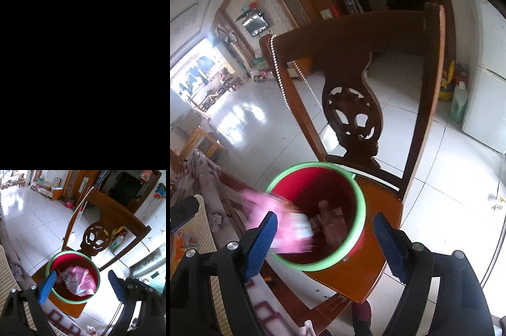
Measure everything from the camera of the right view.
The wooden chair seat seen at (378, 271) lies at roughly 16.3 inches from the camera.
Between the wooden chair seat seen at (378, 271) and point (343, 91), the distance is 20.6 inches.
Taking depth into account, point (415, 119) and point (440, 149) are 13.8 inches apart.
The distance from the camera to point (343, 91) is 13.4 inches.
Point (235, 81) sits 137.8 inches from the camera.
